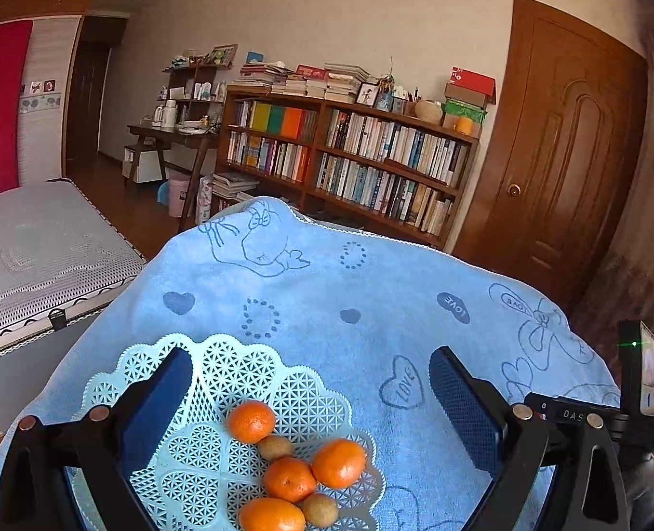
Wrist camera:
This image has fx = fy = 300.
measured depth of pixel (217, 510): 5.7 in
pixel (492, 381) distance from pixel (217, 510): 14.4 in
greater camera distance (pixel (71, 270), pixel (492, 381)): pixel (71, 270)
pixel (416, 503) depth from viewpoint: 7.4 in
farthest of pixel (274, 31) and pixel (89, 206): pixel (274, 31)
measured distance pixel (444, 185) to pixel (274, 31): 63.7 in
